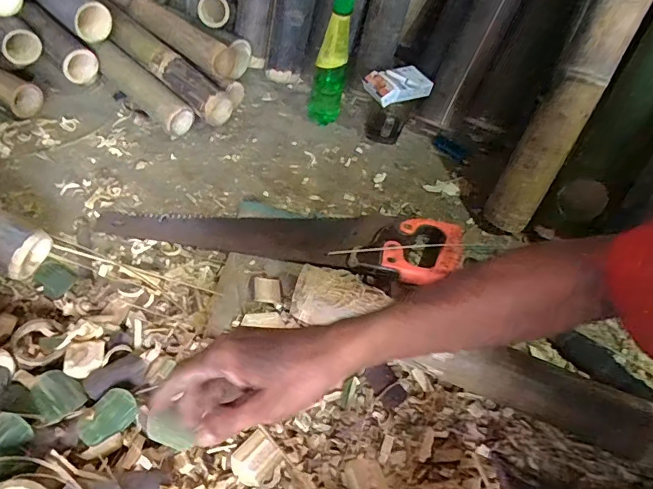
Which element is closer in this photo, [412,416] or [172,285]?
[412,416]

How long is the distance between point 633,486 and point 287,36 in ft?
2.610

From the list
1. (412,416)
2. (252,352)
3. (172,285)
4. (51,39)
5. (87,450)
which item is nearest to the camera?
(252,352)

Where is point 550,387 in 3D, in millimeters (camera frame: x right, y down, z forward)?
(226, 147, 493)

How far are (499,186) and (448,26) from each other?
426 millimetres

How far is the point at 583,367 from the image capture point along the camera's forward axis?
55.9 cm

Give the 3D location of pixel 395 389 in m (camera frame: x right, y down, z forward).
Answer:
(0.076, 0.166, 0.533)

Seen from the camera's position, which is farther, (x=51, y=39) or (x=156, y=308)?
(x=51, y=39)

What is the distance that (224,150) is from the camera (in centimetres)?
74.7

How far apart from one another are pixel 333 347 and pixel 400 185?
45.8 cm

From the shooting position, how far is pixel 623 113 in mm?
596

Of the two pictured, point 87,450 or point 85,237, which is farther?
point 85,237

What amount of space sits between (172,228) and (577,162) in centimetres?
55.3

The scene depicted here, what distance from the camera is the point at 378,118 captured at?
85.3 centimetres

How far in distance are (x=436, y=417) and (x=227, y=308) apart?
10.60 inches

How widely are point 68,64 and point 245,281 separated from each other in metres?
0.487

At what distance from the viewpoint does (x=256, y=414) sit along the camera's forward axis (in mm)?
335

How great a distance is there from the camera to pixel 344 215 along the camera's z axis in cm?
69.9

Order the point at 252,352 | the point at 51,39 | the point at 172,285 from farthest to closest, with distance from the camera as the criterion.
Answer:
the point at 51,39
the point at 172,285
the point at 252,352

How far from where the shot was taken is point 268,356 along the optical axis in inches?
13.63

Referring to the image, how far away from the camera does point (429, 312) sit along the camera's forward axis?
377mm

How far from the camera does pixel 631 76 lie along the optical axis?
586mm

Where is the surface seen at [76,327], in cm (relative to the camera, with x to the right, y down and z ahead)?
(-29.6, 9.8, 51.7)
